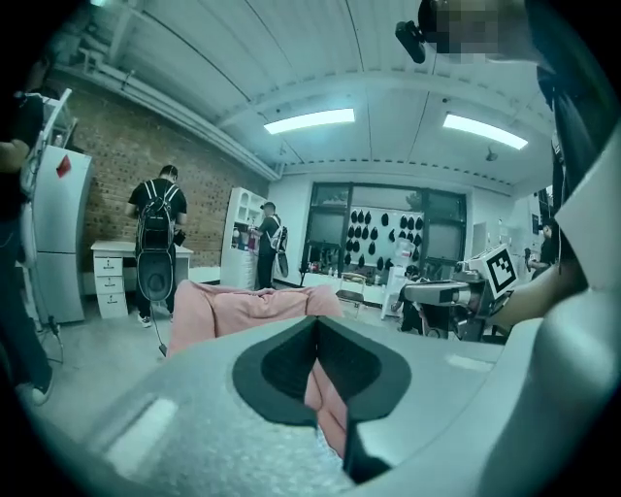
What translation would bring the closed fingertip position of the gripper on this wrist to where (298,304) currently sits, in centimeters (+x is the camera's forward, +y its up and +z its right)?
(47.3, -19.7, -6.9)

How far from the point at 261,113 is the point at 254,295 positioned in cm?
245.3

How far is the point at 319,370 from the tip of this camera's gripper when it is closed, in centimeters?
55.7

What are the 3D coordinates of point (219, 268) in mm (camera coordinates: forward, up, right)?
(2529, -466, -1795)

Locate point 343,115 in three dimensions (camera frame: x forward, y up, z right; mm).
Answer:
(1289, 1408, 327)

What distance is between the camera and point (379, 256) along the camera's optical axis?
288.1cm

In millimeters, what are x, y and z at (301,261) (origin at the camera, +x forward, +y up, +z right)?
(3289, -393, -267)

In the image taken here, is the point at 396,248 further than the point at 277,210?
No

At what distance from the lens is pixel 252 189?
3.058 m

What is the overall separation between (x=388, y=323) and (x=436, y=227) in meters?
2.155

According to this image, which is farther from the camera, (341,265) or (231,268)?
(341,265)

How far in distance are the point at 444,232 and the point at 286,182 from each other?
12.179ft

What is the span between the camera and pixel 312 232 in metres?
3.392

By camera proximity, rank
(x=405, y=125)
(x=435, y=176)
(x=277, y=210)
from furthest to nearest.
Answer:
(x=277, y=210)
(x=435, y=176)
(x=405, y=125)

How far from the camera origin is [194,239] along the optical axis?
2.009 metres

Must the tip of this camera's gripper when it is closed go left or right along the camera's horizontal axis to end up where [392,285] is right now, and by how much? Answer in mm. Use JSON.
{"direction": "right", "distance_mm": 1314}

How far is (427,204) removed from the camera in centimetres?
257.4

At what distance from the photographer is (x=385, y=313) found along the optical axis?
7.064 feet

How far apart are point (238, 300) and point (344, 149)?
2.878m

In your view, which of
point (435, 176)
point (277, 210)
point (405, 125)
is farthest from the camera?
point (277, 210)

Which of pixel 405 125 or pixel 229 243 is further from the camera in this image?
pixel 229 243

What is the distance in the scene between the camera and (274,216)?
241.1 centimetres

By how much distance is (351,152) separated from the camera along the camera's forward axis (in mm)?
2472

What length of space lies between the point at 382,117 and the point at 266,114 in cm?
164.0

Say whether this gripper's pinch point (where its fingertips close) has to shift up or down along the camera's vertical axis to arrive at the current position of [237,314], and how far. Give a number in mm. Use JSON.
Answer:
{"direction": "down", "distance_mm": 186}

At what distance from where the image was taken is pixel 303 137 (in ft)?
7.258

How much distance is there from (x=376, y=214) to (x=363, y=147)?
1.366 metres
